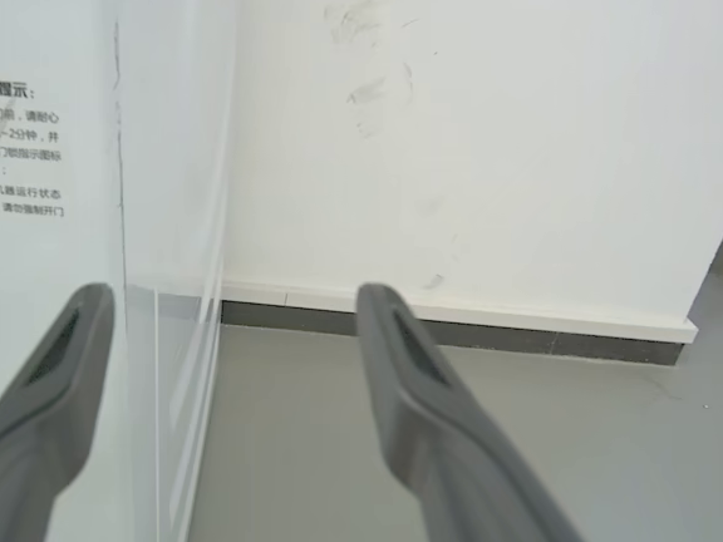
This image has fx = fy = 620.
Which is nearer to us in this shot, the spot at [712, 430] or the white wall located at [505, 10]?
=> The white wall located at [505, 10]
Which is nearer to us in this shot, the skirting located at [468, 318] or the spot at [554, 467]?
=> The spot at [554, 467]
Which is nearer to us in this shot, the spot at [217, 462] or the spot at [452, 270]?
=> The spot at [217, 462]
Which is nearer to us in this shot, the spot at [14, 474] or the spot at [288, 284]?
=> The spot at [14, 474]
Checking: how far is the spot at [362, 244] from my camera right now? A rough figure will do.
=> About 36 inches
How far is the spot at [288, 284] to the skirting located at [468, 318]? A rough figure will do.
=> About 11 inches
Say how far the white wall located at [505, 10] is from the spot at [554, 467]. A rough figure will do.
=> About 22 inches
